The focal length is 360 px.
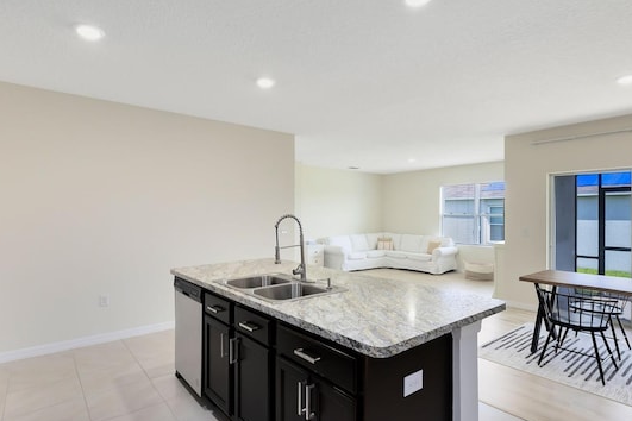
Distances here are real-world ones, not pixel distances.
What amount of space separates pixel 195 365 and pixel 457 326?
1.89 meters

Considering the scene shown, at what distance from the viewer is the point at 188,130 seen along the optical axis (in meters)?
4.37

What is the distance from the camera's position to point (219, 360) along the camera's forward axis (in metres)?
2.27

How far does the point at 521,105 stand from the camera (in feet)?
12.5

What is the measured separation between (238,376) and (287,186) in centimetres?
348

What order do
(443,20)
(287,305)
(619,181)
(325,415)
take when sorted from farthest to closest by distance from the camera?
(619,181)
(443,20)
(287,305)
(325,415)

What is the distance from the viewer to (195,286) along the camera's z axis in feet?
8.34

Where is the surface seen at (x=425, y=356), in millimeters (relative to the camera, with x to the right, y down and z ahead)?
(478, 636, 1544)

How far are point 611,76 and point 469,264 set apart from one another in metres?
5.09

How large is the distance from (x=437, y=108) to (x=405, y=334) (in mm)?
3242

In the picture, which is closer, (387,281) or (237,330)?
(237,330)

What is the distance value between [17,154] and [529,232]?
613 centimetres

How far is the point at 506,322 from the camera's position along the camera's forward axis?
4392 millimetres

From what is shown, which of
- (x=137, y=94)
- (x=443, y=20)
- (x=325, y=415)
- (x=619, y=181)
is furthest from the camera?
(x=619, y=181)

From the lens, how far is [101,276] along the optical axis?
375 centimetres

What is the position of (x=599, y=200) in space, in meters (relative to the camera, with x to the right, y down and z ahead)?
(3.73, -0.13, 4.64)

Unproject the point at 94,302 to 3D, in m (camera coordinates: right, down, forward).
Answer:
(-2.29, 0.96, 3.71)

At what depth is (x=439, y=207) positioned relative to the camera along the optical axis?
8.83m

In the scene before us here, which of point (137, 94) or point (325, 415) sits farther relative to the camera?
point (137, 94)

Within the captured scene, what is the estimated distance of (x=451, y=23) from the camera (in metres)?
2.21

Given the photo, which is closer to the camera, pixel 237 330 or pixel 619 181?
pixel 237 330

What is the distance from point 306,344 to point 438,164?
24.4ft

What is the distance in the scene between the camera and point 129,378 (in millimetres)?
2924
